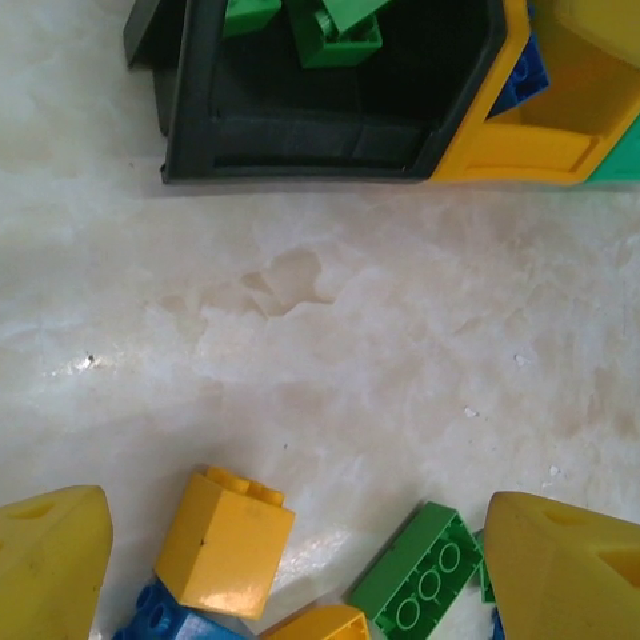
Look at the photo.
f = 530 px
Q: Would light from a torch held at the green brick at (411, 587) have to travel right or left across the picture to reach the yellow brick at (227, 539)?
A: left
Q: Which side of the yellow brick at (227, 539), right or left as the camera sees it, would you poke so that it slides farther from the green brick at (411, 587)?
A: right
